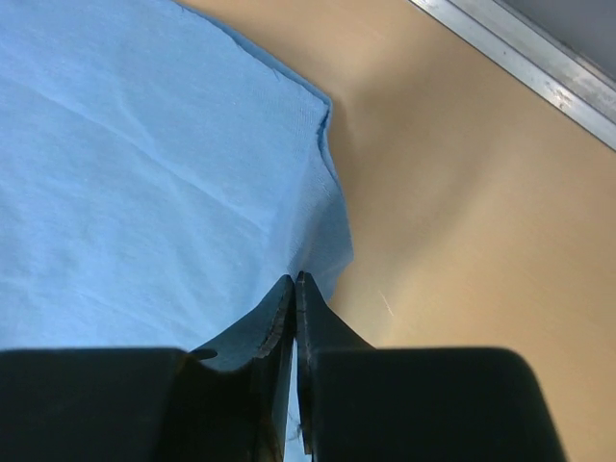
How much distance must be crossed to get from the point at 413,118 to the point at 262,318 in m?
0.136

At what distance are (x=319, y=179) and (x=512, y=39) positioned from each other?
109mm

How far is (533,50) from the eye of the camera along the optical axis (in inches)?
6.75

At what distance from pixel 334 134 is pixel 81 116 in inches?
5.59

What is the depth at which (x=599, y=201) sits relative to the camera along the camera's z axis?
18.8cm

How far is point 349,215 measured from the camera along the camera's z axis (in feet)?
0.681

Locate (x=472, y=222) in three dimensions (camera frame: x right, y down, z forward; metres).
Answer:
(0.085, -0.006, 0.200)

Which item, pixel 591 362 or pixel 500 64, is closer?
pixel 500 64

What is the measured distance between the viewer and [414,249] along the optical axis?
0.208 meters

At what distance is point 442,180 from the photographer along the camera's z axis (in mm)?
195

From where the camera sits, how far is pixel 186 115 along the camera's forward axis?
0.203 m

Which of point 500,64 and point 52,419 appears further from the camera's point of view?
point 500,64

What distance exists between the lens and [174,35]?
19.1 cm

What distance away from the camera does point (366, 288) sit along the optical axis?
219 mm

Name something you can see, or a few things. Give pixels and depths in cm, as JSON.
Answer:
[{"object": "metal rail", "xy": [520, 53], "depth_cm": 17.3}, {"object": "blue cloth", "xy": [143, 165], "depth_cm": 21.4}]

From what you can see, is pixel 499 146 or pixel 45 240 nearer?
pixel 499 146

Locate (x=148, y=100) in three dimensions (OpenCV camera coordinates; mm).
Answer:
(-87, -72, 203)
